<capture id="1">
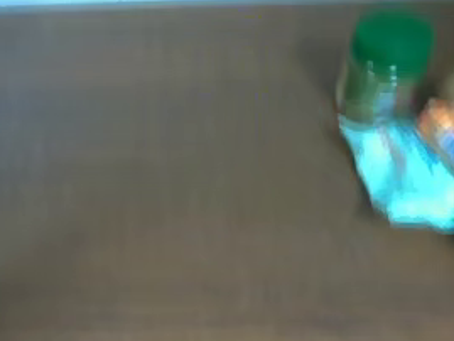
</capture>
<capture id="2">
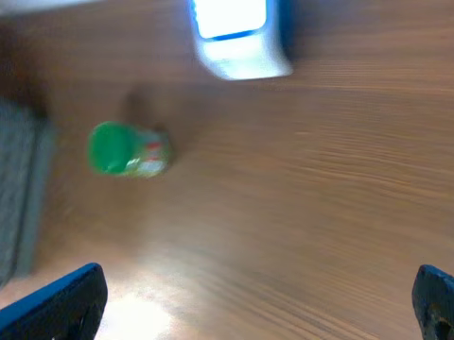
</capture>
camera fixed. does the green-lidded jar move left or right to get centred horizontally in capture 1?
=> Left.
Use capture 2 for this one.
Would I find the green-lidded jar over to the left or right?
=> Left.
